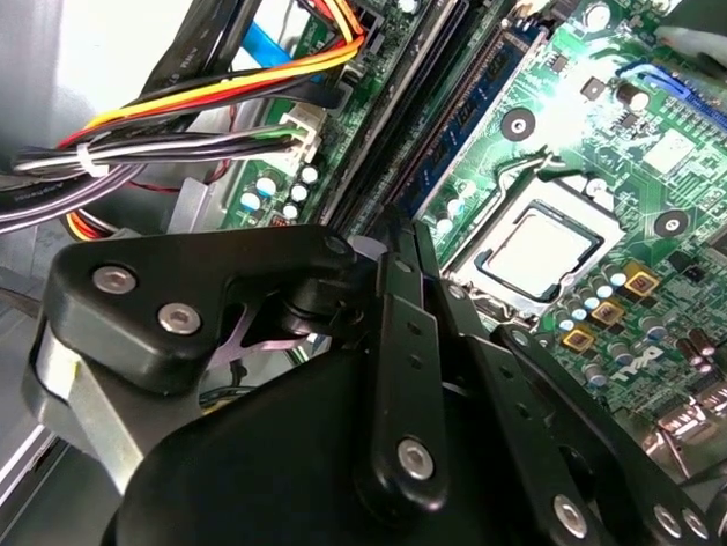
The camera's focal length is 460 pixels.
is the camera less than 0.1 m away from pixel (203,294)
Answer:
yep
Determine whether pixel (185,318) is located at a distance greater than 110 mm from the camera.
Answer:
nope
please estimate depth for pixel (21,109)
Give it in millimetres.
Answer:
195 mm
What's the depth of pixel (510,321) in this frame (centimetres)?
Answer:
20.5 cm
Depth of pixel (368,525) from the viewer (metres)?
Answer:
0.062 m
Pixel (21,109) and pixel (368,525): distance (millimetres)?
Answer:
225 mm
